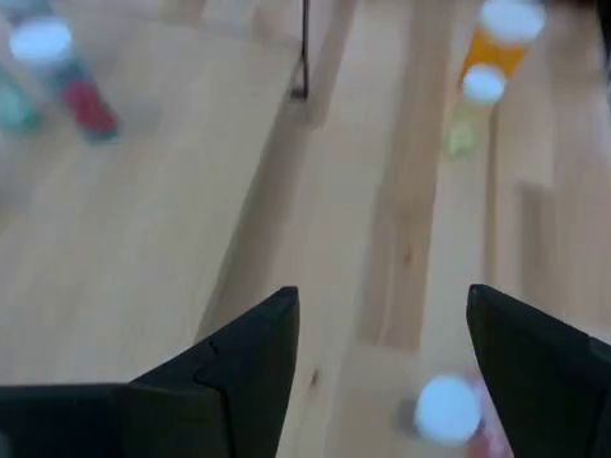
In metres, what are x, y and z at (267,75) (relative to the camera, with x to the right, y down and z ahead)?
(-0.024, -0.101, 0.277)

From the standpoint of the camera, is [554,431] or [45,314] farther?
[45,314]

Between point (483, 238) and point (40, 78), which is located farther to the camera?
point (483, 238)

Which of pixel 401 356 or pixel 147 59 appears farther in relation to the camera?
pixel 147 59

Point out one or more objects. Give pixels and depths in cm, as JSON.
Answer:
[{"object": "white cap", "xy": [446, 406], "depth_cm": 16.5}]

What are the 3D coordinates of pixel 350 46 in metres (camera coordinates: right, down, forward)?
(0.040, -0.158, 0.355)

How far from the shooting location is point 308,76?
33.8 centimetres

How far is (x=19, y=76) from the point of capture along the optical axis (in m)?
0.276

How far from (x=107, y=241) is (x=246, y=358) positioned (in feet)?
0.588

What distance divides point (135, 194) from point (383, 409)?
0.591 ft

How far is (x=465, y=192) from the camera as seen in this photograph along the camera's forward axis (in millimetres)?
285

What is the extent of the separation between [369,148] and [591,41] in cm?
25.4

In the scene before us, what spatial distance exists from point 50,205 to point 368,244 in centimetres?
18.2

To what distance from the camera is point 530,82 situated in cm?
33.6

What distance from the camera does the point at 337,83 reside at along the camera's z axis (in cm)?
33.5

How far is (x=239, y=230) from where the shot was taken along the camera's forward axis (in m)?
0.230

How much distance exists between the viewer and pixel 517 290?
25.0cm

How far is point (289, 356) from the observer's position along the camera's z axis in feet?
0.309
